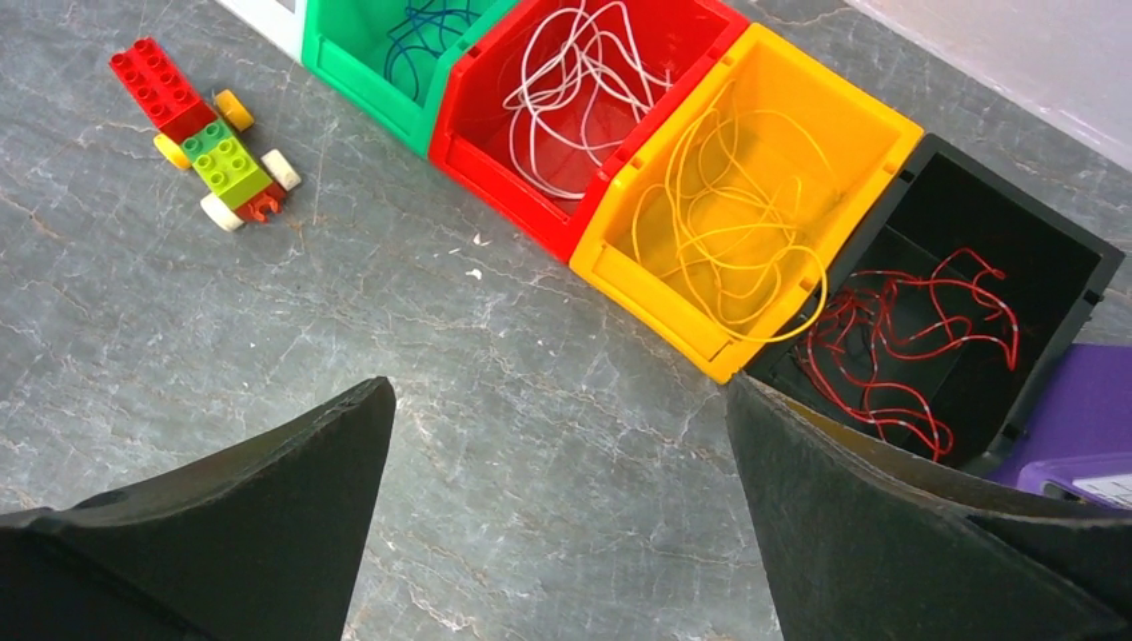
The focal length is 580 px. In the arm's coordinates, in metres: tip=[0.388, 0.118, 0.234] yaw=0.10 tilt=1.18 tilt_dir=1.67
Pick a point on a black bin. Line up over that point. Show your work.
Black bin: at (949, 207)
Spot straight below the gripper: (561, 452)
Error right in the image ≈ 0.237 m
Error up in the image ≈ 0.139 m
Image right, in the arm's axes = (cos(yaw), sin(yaw)) = (cos(0.10), sin(0.10)) = (0.995, 0.100)
Image up, in the arm's axes = (-sin(yaw), cos(yaw)) = (-0.100, 0.995)
Move = error right × image right + error up × image up = 0.237 × (0.995, 0.100) + 0.139 × (-0.100, 0.995) = (0.222, 0.162) m
Goal = tip + move = (0.388, 0.118) + (0.222, 0.162) = (0.610, 0.280) m
Length of the move = √(0.222² + 0.162²) = 0.275 m
Lined up to begin with (within 0.02 m)? 0.275 ≥ 0.02, so no
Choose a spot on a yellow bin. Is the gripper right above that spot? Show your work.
Yellow bin: at (744, 192)
Spot straight below the gripper: (561, 452)
Error right in the image ≈ 0.129 m
Error up in the image ≈ 0.175 m
Image right, in the arm's axes = (cos(yaw), sin(yaw)) = (cos(0.10), sin(0.10)) = (0.995, 0.100)
Image up, in the arm's axes = (-sin(yaw), cos(yaw)) = (-0.100, 0.995)
Move = error right × image right + error up × image up = 0.129 × (0.995, 0.100) + 0.175 × (-0.100, 0.995) = (0.111, 0.187) m
Goal = tip + move = (0.388, 0.118) + (0.111, 0.187) = (0.499, 0.305) m
Length of the move = √(0.111² + 0.187²) = 0.217 m
Lined up (within 0.02 m)? 0.217 ≥ 0.02, so no
